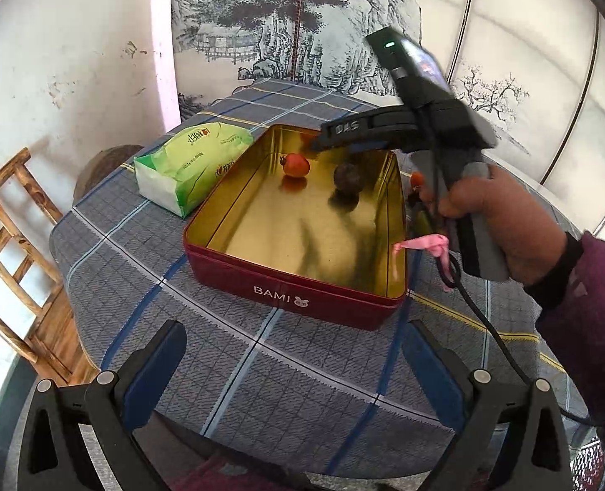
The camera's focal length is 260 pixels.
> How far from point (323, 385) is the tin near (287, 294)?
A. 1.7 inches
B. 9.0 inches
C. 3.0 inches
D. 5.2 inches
C. 3.0 inches
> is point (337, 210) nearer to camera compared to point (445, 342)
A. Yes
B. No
B. No
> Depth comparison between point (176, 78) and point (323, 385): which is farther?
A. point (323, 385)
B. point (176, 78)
B. point (176, 78)
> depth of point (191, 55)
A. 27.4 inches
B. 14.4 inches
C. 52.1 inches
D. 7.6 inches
A. 27.4 inches
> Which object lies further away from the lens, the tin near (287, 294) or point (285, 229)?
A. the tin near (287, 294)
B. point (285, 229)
B. point (285, 229)
